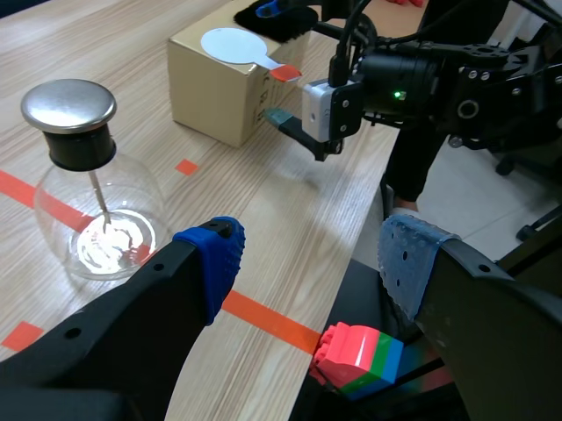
proximity winner pixel (257, 291) vs the electroscope near (86, 197) ... the electroscope near (86, 197)
depth of pixel (58, 107) ... 192 millimetres
pixel (175, 18) z-depth ... 565 millimetres
pixel (472, 375)/pixel (75, 232) farther from lens ... pixel (75, 232)
